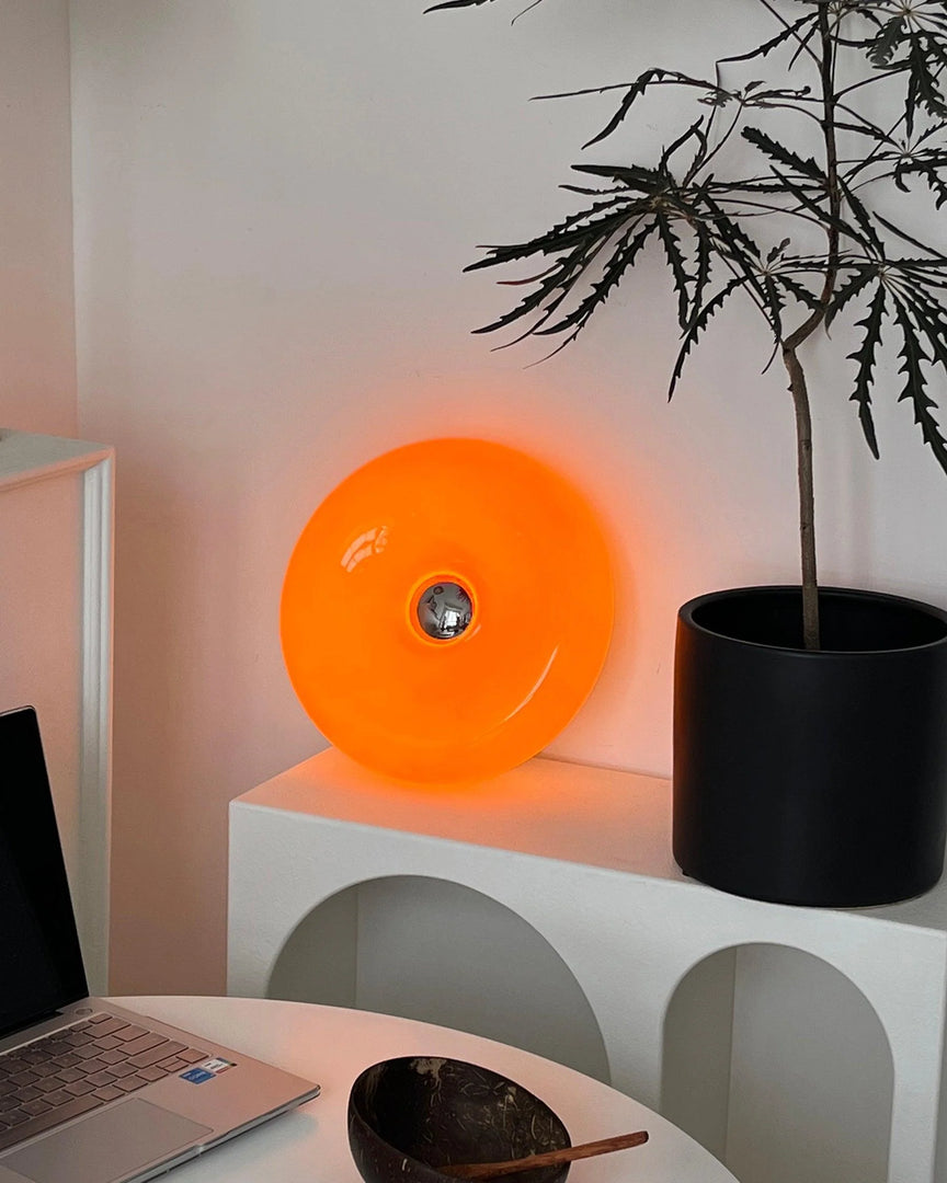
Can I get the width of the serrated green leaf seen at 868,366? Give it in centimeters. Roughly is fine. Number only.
2
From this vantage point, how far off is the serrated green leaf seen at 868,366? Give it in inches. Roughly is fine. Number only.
72
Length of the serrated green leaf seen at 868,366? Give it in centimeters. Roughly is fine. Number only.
14
